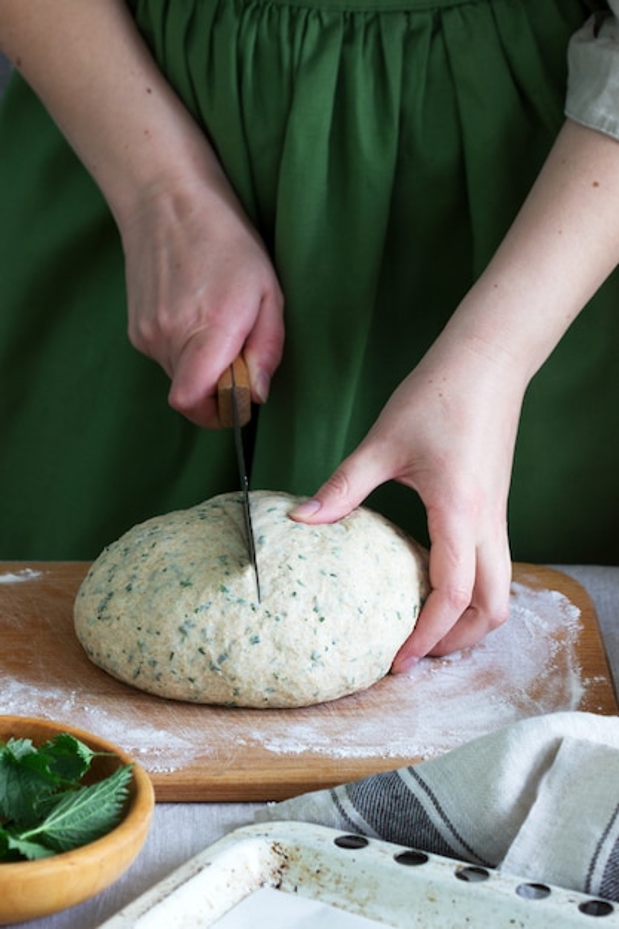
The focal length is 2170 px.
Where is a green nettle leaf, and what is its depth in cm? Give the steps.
Pixel: (83, 813)
Edges: (27, 839), (129, 778)
Size in pixels = sqrt((129 - 27)**2 + (839 - 778)**2) = 119 px
Physical size ~ 5.6 cm
Distance from the camera = focal length * physical size / size in pixels = 2170 * 5.6 / 119 = 102.1 cm
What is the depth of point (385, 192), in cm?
143.2
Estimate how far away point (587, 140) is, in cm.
133.3
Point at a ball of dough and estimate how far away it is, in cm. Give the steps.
Pixel: (220, 616)
Edges: (74, 613), (425, 592)
Size in pixels = sqrt((425 - 74)**2 + (613 - 592)**2) = 352 px
Physical size ~ 20.4 cm
Distance from the camera = focal length * physical size / size in pixels = 2170 * 20.4 / 352 = 125.8 cm
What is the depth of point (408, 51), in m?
1.413
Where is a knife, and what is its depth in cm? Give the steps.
Pixel: (235, 420)
Edges: (232, 364), (259, 601)
Size in pixels = sqrt((259 - 232)**2 + (601 - 364)**2) = 239 px
Physical size ~ 15.0 cm
Distance from the camera = focal length * physical size / size in pixels = 2170 * 15.0 / 239 = 136.2 cm
